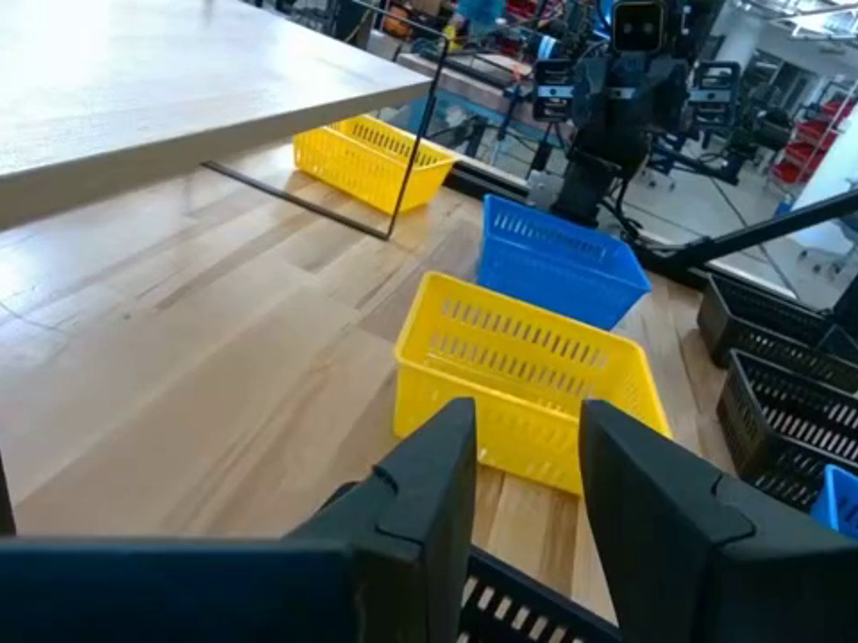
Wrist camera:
1. The distance from the gripper fingertips to the blue basket at x=555, y=265 is what? Tell me briefly.
roughly 38.8 centimeters
2. The yellow basket at x=494, y=350 is how far from the camera? Answer in a sentence.
I'd estimate 40.1 centimeters.
3. how far is the yellow basket at x=494, y=350 off the gripper centerline, left or right? Tell me briefly.
Looks like 0.5 centimeters to the left.
